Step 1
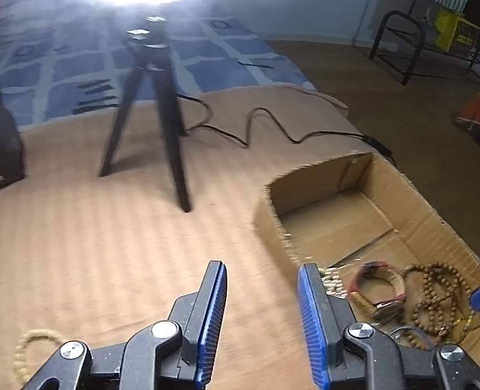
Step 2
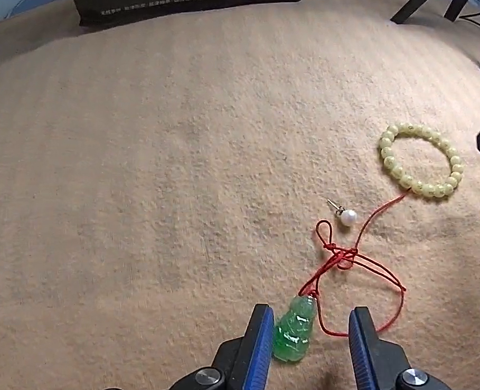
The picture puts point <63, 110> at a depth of 20.2 centimeters.
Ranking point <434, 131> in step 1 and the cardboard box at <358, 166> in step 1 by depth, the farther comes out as point <434, 131> in step 1.
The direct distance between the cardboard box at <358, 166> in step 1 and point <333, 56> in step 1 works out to 153.0 centimeters.
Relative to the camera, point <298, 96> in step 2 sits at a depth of 20.7 centimeters.
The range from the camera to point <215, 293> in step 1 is 9.9 centimeters.
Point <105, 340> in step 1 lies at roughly 22.6 centimeters from the camera.
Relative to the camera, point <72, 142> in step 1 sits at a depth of 38.2 centimeters.
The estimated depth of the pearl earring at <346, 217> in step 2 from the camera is 15.3 centimeters.
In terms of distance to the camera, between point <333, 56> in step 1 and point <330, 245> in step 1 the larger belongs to point <333, 56> in step 1.
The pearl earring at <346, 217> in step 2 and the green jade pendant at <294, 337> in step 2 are 6.5 centimeters apart.
